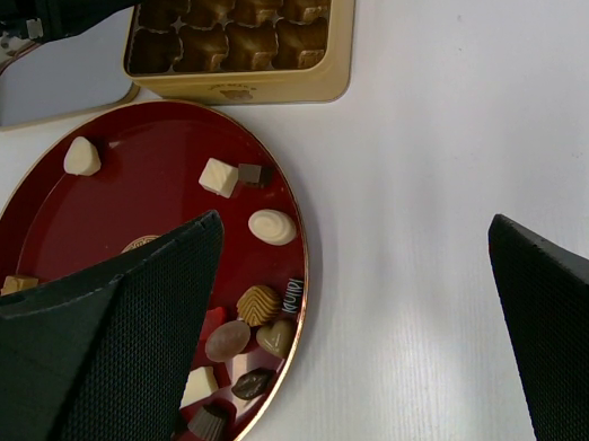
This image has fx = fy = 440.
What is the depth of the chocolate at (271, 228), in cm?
33.6
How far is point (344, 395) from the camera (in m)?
0.316
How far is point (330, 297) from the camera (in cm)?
33.5
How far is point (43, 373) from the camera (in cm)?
6.6
